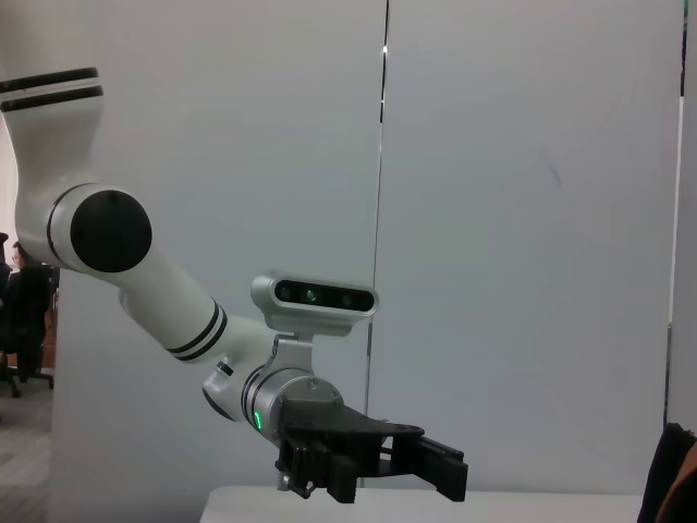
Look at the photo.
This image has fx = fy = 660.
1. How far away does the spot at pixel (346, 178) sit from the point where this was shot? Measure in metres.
0.858
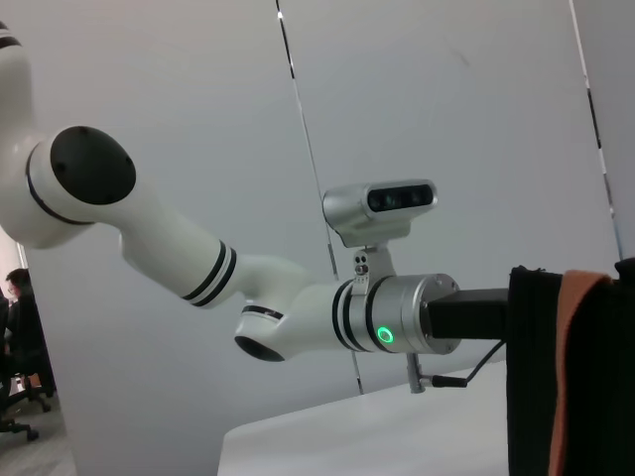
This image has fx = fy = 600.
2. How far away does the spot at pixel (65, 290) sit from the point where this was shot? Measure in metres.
0.790
